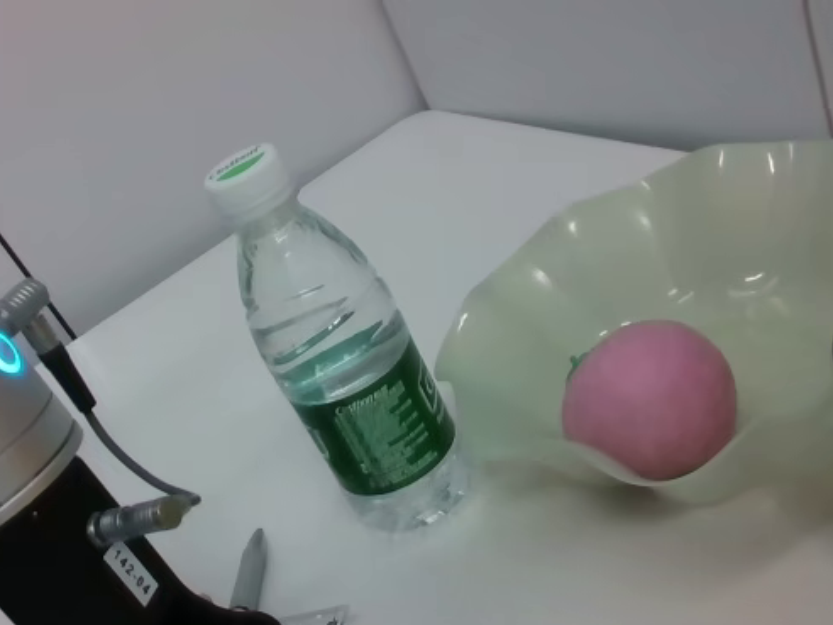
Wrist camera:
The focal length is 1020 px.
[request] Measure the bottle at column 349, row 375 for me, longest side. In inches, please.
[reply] approx. 7.1 in
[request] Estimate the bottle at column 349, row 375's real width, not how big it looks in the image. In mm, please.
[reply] approx. 59 mm
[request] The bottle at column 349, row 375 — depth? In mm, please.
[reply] approx. 411 mm
